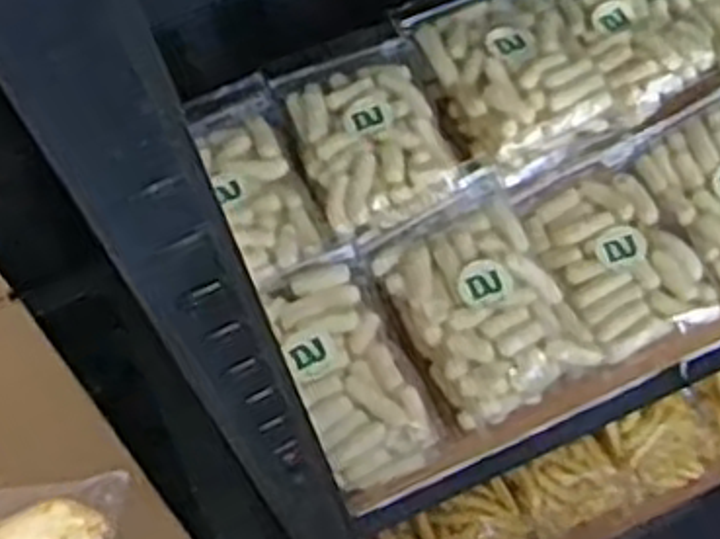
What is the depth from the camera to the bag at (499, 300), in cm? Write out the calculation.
Opposite edges: (430, 230), (536, 403)
True size parallel to the image plane ≈ 11.3 cm
Size in the image = √((536 − 430)² + (403 − 230)²) = 203 px
Focal length ≈ 1140 px
Depth = focal length × true size ÷ size in the image = 1140 × 11.3 ÷ 203 = 63.5 cm
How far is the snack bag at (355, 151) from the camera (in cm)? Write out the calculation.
Opposite edges: (334, 57), (405, 222)
True size parallel to the image plane ≈ 10.7 cm
Size in the image = √((405 − 334)² + (222 − 57)²) = 180 px
Depth = focal length × true size ÷ size in the image = 1140 × 10.7 ÷ 180 = 67.8 cm
